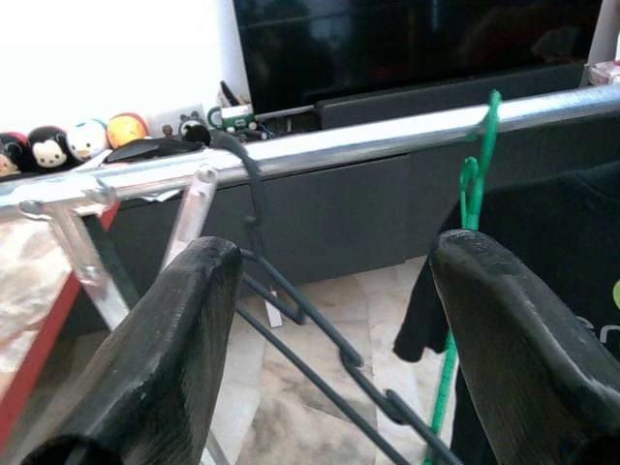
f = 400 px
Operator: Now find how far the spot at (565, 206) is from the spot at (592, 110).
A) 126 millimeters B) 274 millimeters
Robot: A)
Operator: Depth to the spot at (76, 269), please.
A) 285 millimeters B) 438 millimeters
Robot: A)
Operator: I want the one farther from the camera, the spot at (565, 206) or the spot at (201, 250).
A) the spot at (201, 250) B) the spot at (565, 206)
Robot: B)
